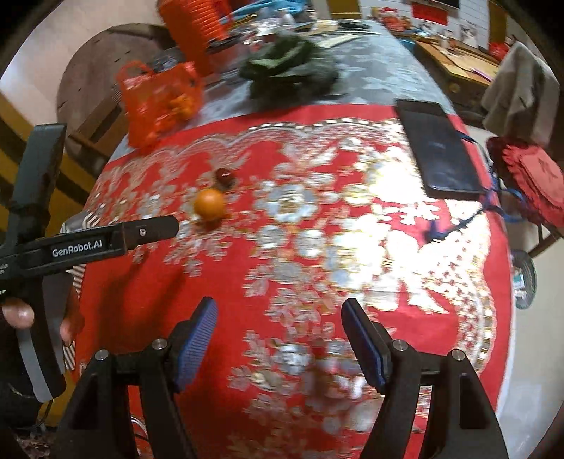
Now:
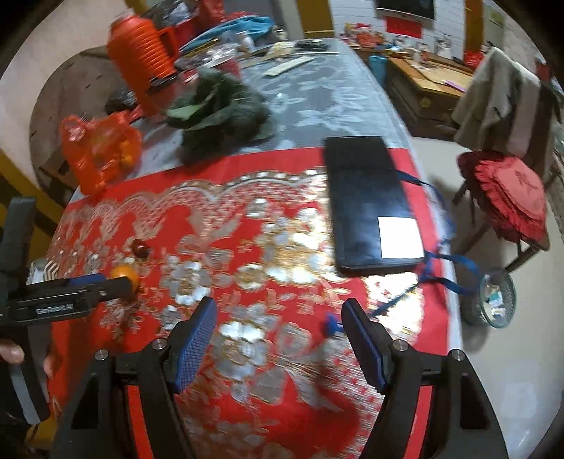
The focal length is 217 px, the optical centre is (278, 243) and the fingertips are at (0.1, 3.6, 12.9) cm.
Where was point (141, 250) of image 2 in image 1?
[227, 178]
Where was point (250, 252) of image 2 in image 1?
[352, 175]
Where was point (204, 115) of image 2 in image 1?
[288, 67]
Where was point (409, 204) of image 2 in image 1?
[467, 154]
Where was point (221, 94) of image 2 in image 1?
[304, 51]
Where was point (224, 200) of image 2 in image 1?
[316, 136]
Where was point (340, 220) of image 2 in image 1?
[423, 156]
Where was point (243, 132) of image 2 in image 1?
[318, 87]
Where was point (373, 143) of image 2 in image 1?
[435, 107]
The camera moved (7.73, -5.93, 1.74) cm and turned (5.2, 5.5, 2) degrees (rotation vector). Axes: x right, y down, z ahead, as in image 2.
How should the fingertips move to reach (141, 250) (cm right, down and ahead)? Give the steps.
In image 1: (227, 178)
Lens distortion: too large to triangulate
Estimated depth ≈ 21.3 cm
Right of the camera ≈ -15.6 cm
Down from the camera ≈ 0.9 cm
Offset = (right, down, depth) − fingertips = (-15.6, 0.9, 21.3) − (0.1, 3.6, 12.9) = (-15.7, -2.7, 8.4) cm
Between the fingers? no
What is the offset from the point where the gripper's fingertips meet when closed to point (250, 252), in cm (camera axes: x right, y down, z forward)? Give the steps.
In image 1: (352, 175)
Lens distortion: too large to triangulate
Estimated depth ≈ 19.4 cm
Right of the camera = (x − centre x) × depth / focal length = (250 − 278) × 19.4 / 217 = -2.5 cm
Down from the camera = (y − centre y) × depth / focal length = (252 − 243) × 19.4 / 217 = 0.8 cm
Offset = (right, down, depth) − fingertips = (-2.5, 0.8, 19.4) − (0.1, 3.6, 12.9) = (-2.6, -2.8, 6.5) cm
Between the fingers? no
